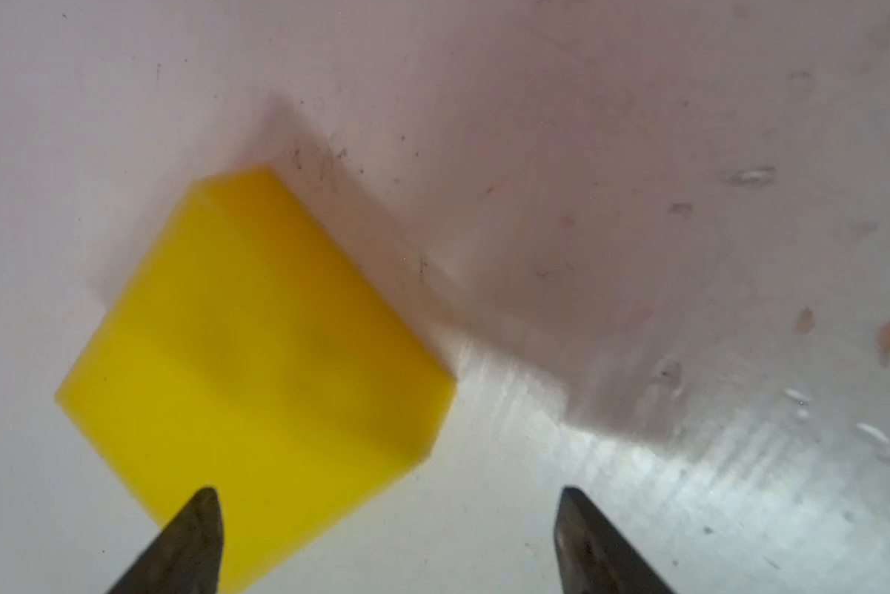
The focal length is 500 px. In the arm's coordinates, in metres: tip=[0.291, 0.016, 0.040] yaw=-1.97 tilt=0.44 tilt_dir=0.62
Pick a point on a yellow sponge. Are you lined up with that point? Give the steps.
Yellow sponge: pixel (257, 371)
Where the gripper would land: (399, 492)
Offset right in the picture ≈ -0.032 m
Offset up in the picture ≈ 0.020 m
Picture right, in the arm's axes = (cos(yaw), sin(yaw)) = (cos(-1.97), sin(-1.97)) = (-0.389, -0.921)
Picture up, in the arm's axes = (-sin(yaw), cos(yaw)) = (0.921, -0.389)
Move = offset right · picture right + offset up · picture up = -0.032 · (-0.389, -0.921) + 0.020 · (0.921, -0.389) = (0.031, 0.022) m
Target = tip + move = (0.291, 0.016) + (0.031, 0.022) = (0.322, 0.038) m
Length of the move = √(0.031² + 0.022²) = 0.038 m
Lined up (within 0.02 m)? 0.038 ≥ 0.02, so no
